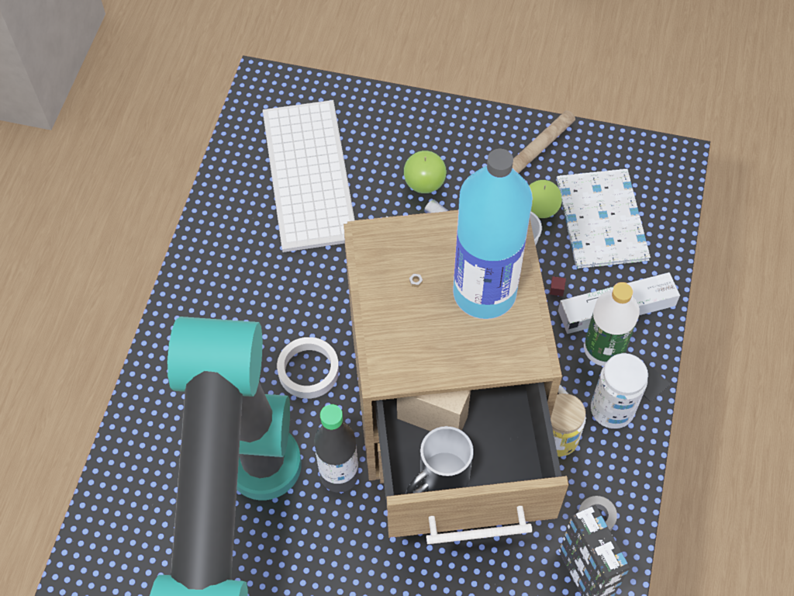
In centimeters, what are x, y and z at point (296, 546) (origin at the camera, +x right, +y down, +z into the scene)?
(-15.1, 37.4, 180.0)

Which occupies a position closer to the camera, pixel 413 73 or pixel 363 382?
pixel 363 382

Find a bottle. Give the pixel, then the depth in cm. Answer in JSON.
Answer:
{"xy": [491, 237], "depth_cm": 145.4}

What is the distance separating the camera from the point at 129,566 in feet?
5.862

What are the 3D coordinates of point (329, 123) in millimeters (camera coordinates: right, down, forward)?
(-122, -316, 2162)

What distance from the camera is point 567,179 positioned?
2.106 metres

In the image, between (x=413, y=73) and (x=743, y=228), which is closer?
(x=743, y=228)

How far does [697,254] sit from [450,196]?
45.48 inches

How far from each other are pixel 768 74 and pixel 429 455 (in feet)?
6.865

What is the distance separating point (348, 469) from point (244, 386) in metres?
0.432

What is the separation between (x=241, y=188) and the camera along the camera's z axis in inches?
83.26

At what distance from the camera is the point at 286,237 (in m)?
2.044

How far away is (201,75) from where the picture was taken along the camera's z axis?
131.22 inches

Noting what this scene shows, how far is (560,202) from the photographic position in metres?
2.053

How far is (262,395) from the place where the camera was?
157.3cm

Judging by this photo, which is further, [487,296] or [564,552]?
[564,552]

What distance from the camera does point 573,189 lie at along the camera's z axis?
82.52 inches

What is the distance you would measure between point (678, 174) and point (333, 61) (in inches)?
58.01

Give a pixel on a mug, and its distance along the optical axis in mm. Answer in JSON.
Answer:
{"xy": [443, 458], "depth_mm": 1690}
